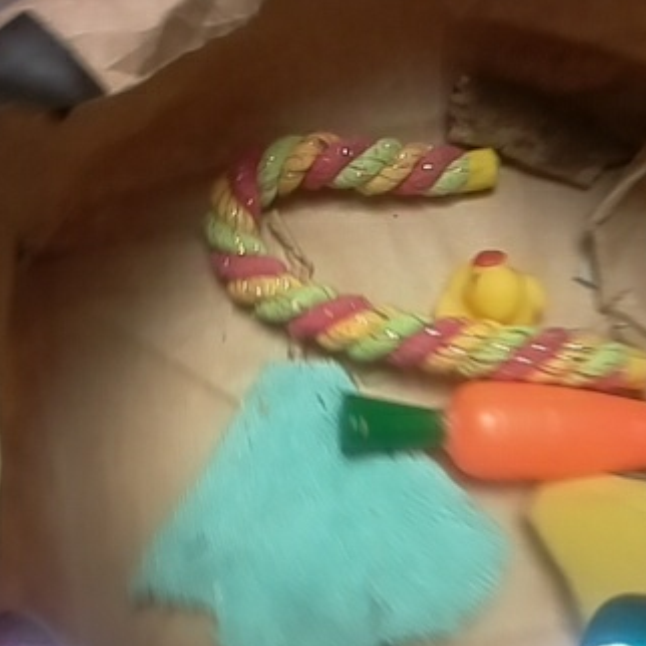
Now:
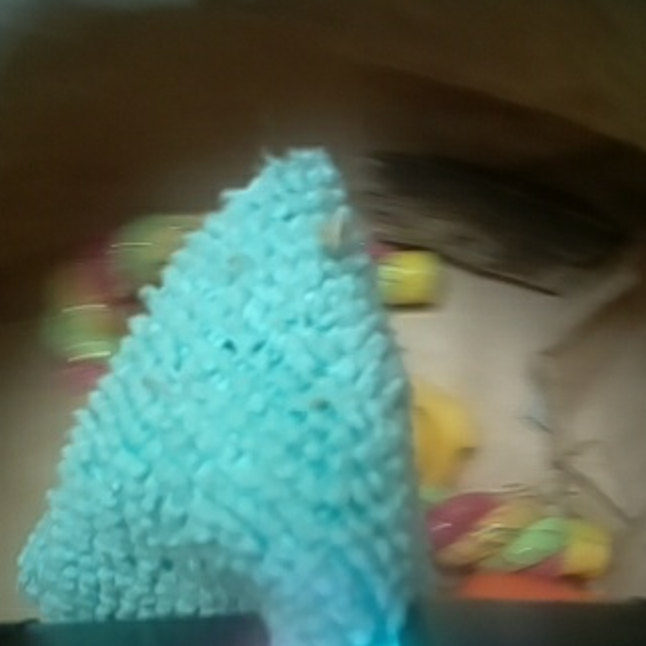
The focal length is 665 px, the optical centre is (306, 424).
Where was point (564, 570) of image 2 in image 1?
[628, 380]
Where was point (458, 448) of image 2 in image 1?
[534, 300]
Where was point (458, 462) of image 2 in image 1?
[535, 311]
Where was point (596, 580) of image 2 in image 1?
out of view
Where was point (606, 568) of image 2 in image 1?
out of view
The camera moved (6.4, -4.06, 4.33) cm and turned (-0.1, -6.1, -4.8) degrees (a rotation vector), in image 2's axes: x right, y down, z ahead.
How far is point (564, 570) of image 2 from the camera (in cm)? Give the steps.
In image 1: (628, 380)
Lens distortion: small
With the camera's turn undone = (628, 380) rotated by (0.1, 6.1, 4.8) degrees = (723, 408)
Parallax in y = 408 - 570 = -162 px
Pixels from centre = 408 - 424 = -16 px
Depth = (focal length * move down - pixels from centre * move ahead) / parallax = (665 * (-4.06) - (-16) * 4.33) / (-162) = (-2699.9 - (-69.28)) / (-162) = -2630.62 / (-162) = 16.2 cm
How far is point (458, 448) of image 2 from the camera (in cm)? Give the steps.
In image 1: (534, 300)
Lens distortion: small
With the camera's turn undone = (534, 300) rotated by (0.1, 6.1, 4.8) degrees = (627, 317)
Parallax in x = 627 - 458 = 169 px
Pixels from centre = 627 - 306 = 321 px
Depth = (focal length * move right - pixels from centre * move ahead) / parallax = (665 * 6.4 - 321 * 4.33) / 169 = (4256 - 1389.93) / 169 = 2866.07 / 169 = 17.0 cm
